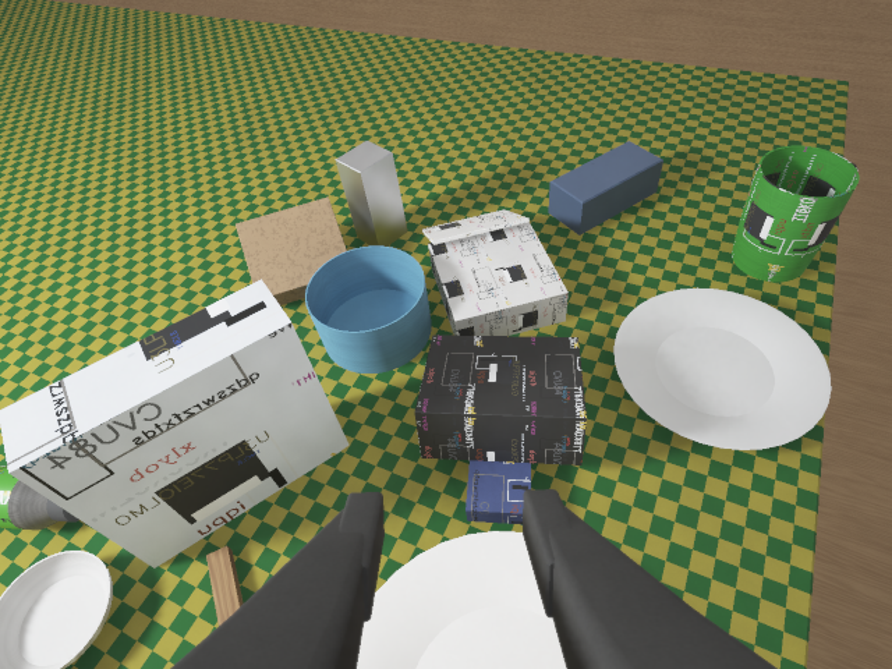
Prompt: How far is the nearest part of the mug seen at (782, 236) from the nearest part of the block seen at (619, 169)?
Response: roughly 10 cm

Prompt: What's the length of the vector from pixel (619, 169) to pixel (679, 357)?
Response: roughly 22 cm

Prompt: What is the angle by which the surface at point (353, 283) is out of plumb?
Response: roughly 1 degree

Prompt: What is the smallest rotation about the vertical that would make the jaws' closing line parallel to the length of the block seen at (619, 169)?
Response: roughly 33 degrees

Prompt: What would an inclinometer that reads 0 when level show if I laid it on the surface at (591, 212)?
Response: roughly 90 degrees

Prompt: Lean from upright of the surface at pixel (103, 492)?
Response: roughly 0 degrees

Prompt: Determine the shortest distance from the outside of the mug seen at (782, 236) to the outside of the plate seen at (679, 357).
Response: roughly 4 cm

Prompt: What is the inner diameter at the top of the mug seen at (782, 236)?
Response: roughly 7 cm

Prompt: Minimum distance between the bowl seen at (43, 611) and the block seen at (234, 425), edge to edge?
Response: roughly 2 cm

